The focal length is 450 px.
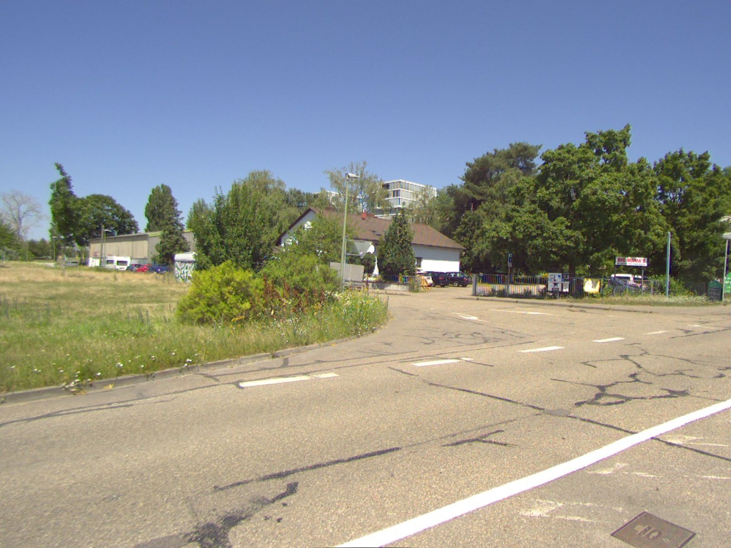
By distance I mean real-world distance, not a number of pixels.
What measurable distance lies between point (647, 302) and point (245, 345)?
22566mm

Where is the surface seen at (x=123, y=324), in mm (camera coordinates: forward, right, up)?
(9100, -4879, -981)

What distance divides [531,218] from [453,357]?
19.7 m

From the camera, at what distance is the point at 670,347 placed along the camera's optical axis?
10.1m

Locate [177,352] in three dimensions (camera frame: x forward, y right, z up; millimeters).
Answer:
(6868, -2869, -1147)

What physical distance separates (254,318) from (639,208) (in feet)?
81.8

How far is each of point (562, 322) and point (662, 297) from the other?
13.5 meters

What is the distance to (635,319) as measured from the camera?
52.3 feet

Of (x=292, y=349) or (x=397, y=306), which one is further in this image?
(x=397, y=306)

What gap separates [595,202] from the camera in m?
23.8

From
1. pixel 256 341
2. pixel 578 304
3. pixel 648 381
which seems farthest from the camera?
pixel 578 304

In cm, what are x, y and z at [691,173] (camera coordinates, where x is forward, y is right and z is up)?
(3102, 2255, 666)

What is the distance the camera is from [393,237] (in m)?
35.0

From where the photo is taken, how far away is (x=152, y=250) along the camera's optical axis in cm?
7184

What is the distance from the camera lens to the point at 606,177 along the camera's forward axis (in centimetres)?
2406

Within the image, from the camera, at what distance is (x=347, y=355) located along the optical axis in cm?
823

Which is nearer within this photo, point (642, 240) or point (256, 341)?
point (256, 341)

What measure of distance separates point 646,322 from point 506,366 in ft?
34.7

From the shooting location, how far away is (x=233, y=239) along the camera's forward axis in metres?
13.4

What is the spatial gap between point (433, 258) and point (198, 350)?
4969 centimetres

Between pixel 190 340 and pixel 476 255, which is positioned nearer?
pixel 190 340

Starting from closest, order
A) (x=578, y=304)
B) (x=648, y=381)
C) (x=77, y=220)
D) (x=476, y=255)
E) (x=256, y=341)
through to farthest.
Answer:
(x=648, y=381)
(x=256, y=341)
(x=578, y=304)
(x=77, y=220)
(x=476, y=255)

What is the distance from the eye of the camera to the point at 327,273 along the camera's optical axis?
48.6 ft
